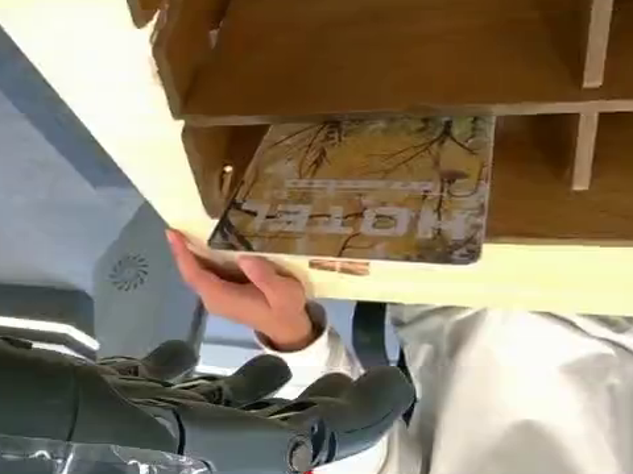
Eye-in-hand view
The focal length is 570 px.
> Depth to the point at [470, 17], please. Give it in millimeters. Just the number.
147
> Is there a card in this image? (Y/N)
Y.
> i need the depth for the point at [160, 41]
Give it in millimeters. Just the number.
145
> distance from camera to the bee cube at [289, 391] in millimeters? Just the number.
Not in the image.
